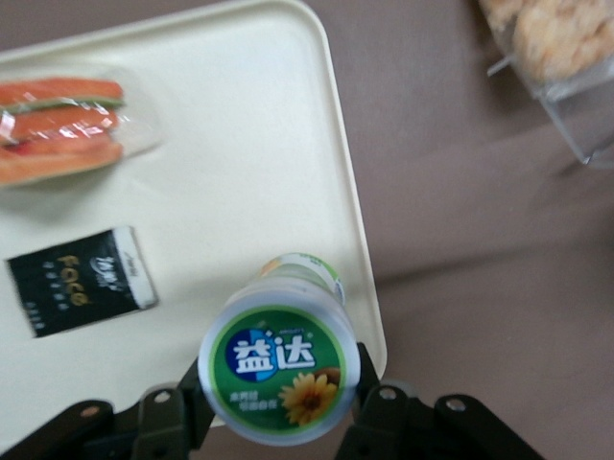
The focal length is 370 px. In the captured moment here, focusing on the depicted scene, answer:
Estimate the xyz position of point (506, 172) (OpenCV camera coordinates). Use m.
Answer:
(0.128, -0.039, 0.242)

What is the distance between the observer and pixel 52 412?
262 millimetres

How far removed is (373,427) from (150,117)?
0.757ft

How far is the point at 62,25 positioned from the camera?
0.780 ft

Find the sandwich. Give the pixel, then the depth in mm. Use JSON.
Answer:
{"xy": [58, 128], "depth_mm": 200}

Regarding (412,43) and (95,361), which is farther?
(95,361)

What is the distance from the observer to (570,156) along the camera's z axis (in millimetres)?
240

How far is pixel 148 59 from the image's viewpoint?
0.781 feet

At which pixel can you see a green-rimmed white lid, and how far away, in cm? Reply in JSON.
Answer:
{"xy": [279, 373], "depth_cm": 12.2}

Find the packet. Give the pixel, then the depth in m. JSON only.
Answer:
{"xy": [80, 279], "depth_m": 0.227}

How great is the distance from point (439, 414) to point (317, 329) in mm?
42

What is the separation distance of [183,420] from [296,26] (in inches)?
8.96

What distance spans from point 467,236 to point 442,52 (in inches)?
4.75

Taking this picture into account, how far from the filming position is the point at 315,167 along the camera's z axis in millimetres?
243

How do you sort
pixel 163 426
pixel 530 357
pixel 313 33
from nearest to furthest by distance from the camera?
pixel 163 426, pixel 313 33, pixel 530 357

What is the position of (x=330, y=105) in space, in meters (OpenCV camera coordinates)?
(0.012, -0.081, 0.238)

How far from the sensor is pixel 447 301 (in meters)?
0.25

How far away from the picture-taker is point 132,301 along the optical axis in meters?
0.23

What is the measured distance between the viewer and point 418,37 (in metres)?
0.23

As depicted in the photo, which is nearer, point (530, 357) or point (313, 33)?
point (313, 33)
